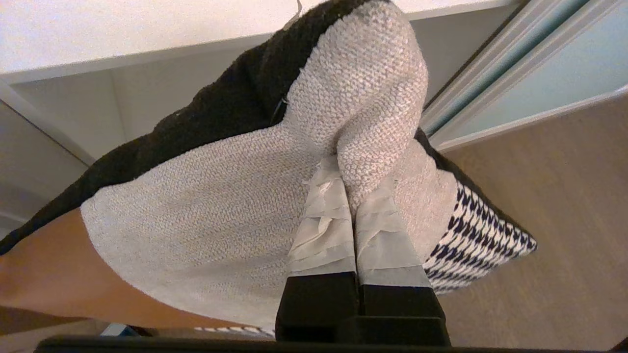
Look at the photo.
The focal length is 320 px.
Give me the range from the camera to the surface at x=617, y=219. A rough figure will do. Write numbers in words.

One hundred twenty centimetres.

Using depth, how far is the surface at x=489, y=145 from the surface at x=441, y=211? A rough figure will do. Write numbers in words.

One hundred twenty-two centimetres.

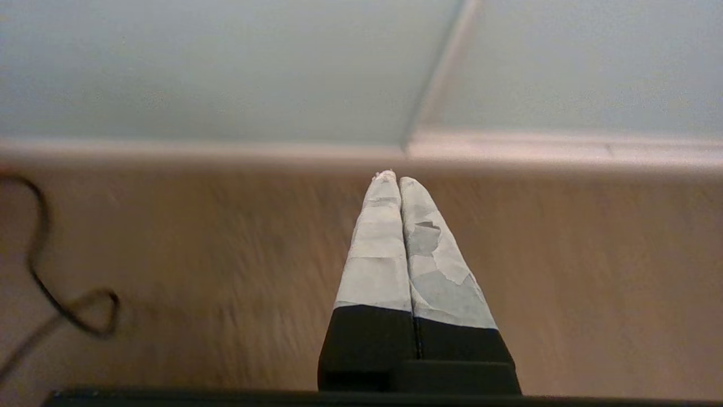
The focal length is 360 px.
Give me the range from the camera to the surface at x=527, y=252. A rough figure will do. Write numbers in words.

Eighty centimetres.

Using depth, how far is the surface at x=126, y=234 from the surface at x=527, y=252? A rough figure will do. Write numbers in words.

Eighty-four centimetres.

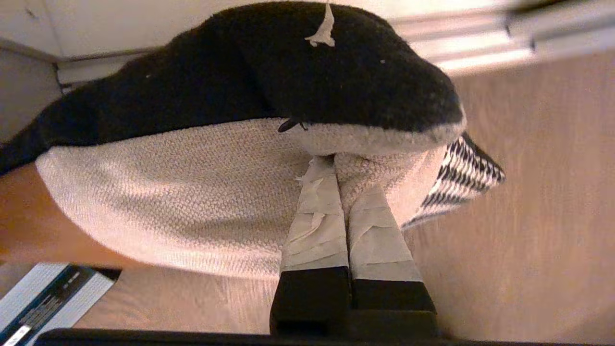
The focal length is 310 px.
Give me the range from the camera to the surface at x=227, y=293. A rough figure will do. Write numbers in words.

Sixty-four centimetres.

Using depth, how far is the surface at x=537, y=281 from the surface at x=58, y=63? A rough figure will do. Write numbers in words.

One hundred twenty-five centimetres.

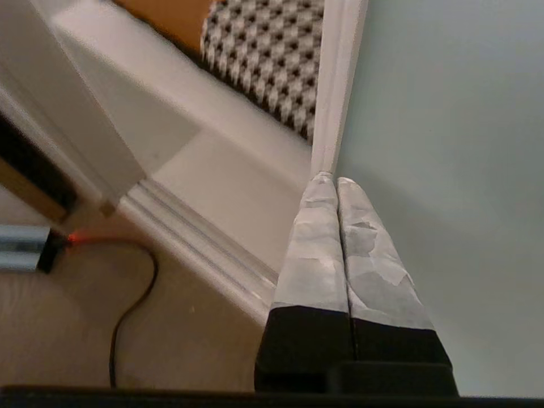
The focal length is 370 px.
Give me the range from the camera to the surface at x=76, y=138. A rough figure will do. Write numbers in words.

Seventy-six centimetres.

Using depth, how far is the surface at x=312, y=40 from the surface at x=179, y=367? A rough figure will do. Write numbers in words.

Seventy-eight centimetres.

